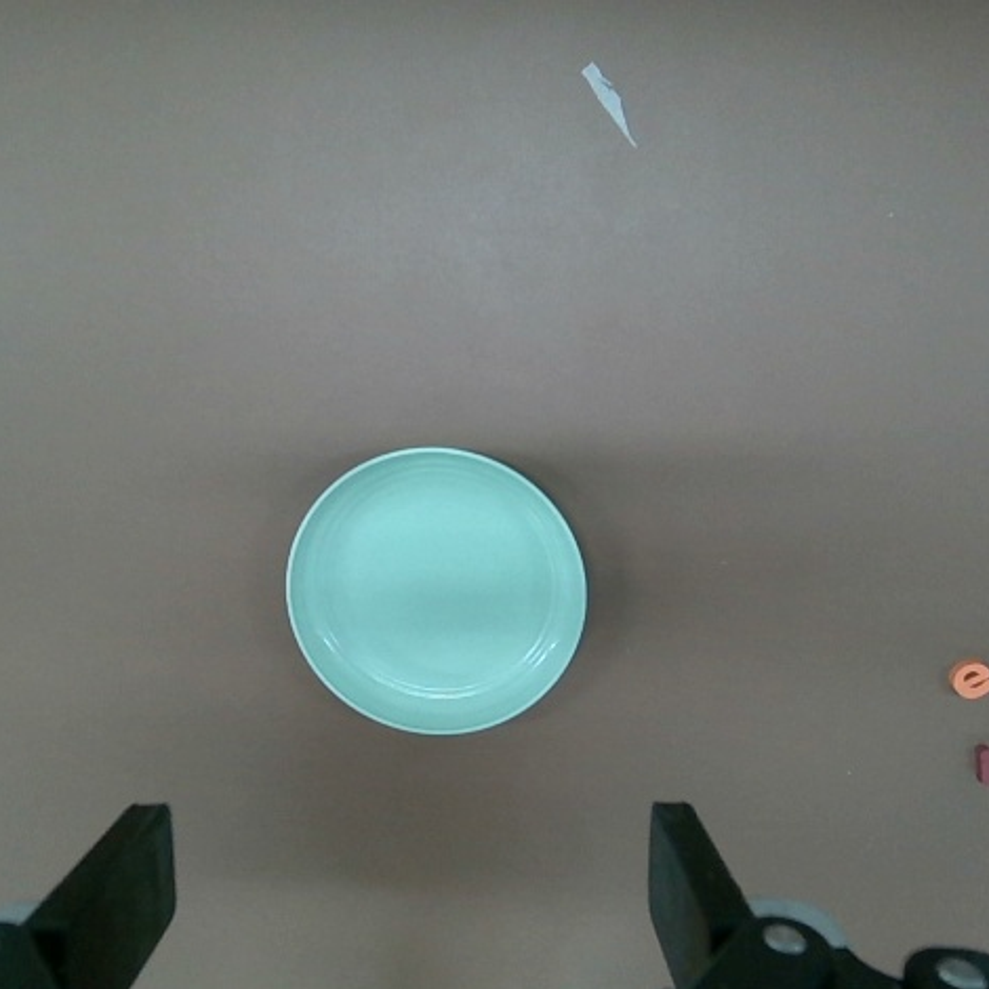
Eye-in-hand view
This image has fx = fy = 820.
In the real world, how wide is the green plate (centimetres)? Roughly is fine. approx. 20 centimetres
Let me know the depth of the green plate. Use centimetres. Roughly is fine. approx. 55 centimetres
